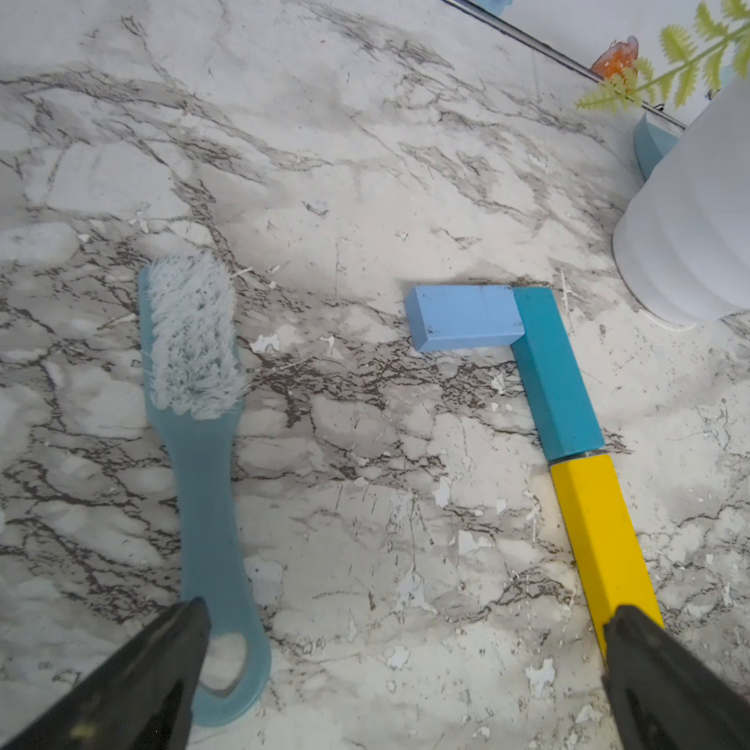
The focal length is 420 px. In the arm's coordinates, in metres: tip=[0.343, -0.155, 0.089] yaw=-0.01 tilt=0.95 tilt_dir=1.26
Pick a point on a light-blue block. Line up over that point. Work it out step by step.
Light-blue block: pixel (459, 316)
Spot straight below the gripper: (322, 606)
Gap right in the image ≈ 0.057 m
Gap up in the image ≈ 0.124 m
Image right, in the arm's axes = (cos(yaw), sin(yaw)) = (cos(-0.01), sin(-0.01)) = (1.000, -0.010)
Image up, in the arm's axes = (-sin(yaw), cos(yaw)) = (0.010, 1.000)
Move = gap right × image right + gap up × image up = 0.057 × (1.000, -0.010) + 0.124 × (0.010, 1.000) = (0.058, 0.123) m
Goal = tip + move = (0.343, -0.155) + (0.058, 0.123) = (0.401, -0.032) m
Length of the move = √(0.058² + 0.123²) = 0.136 m
Lined up already (within 0.02 m)? 0.136 ≥ 0.02, so no
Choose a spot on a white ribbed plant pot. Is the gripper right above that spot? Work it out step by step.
White ribbed plant pot: pixel (742, 227)
Spot straight below the gripper: (322, 606)
Gap right in the image ≈ 0.191 m
Gap up in the image ≈ 0.166 m
Image right, in the arm's axes = (cos(yaw), sin(yaw)) = (cos(-0.01), sin(-0.01)) = (1.000, -0.010)
Image up, in the arm's axes = (-sin(yaw), cos(yaw)) = (0.010, 1.000)
Move = gap right × image right + gap up × image up = 0.191 × (1.000, -0.010) + 0.166 × (0.010, 1.000) = (0.193, 0.164) m
Goal = tip + move = (0.343, -0.155) + (0.193, 0.164) = (0.536, 0.009) m
Length of the move = √(0.193² + 0.164²) = 0.253 m
Lined up (within 0.02 m)? 0.253 ≥ 0.02, so no
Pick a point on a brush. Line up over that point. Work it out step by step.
Brush: pixel (196, 384)
Spot straight below the gripper: (322, 606)
Gap right in the image ≈ -0.057 m
Gap up in the image ≈ 0.071 m
Image right, in the arm's axes = (cos(yaw), sin(yaw)) = (cos(-0.01), sin(-0.01)) = (1.000, -0.010)
Image up, in the arm's axes = (-sin(yaw), cos(yaw)) = (0.010, 1.000)
Move = gap right × image right + gap up × image up = -0.057 × (1.000, -0.010) + 0.071 × (0.010, 1.000) = (-0.056, 0.072) m
Goal = tip + move = (0.343, -0.155) + (-0.056, 0.072) = (0.287, -0.083) m
Length of the move = √((-0.056)² + 0.072²) = 0.091 m
Lined up already (within 0.02 m)? 0.091 ≥ 0.02, so no
